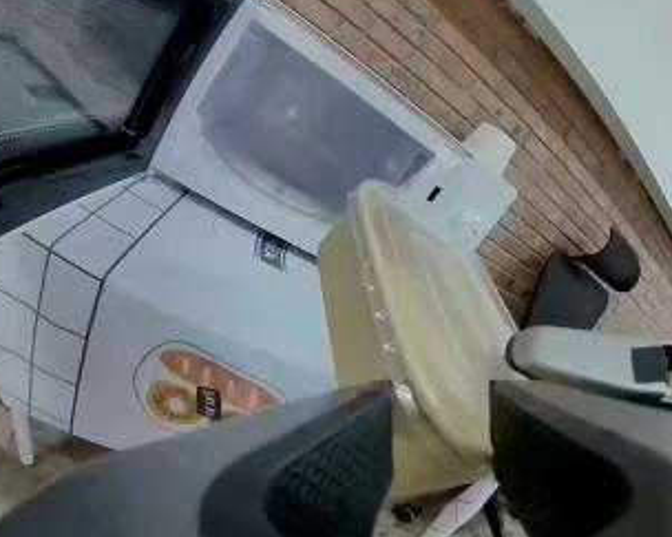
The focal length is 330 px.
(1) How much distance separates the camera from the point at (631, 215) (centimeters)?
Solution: 100.9 cm
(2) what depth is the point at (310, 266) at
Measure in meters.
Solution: 0.477 m
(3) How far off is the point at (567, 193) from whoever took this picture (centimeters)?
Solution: 94.0 cm
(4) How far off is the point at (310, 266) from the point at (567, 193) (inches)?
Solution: 38.3 in
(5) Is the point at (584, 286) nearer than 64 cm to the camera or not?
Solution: no
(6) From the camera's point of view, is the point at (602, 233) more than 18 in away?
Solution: yes
